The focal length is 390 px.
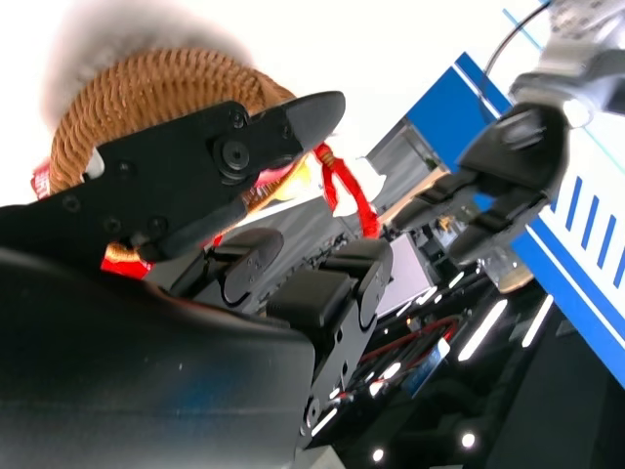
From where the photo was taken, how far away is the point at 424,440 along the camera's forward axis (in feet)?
12.62

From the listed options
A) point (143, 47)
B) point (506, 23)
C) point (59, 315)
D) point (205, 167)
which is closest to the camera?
point (59, 315)

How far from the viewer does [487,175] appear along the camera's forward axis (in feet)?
1.20

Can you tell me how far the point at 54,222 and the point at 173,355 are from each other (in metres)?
0.03

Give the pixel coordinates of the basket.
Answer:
(147, 92)

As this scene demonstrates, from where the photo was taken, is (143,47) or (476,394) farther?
(476,394)

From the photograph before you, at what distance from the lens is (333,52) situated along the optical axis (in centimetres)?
38.7

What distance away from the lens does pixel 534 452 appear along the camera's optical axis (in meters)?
3.00

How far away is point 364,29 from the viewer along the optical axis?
0.39 meters

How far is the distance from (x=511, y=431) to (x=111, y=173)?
13.250 feet

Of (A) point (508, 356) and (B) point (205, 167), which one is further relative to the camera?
(A) point (508, 356)

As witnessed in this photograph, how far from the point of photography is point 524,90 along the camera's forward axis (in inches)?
14.15

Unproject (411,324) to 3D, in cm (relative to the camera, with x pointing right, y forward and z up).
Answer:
(148.3, 593.0, -134.9)

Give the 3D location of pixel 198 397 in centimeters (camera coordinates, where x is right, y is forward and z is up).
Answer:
(-2.1, 6.8, -2.8)

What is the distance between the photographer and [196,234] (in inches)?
3.22

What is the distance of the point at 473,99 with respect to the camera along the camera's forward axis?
118.1 cm

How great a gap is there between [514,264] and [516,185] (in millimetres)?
1423
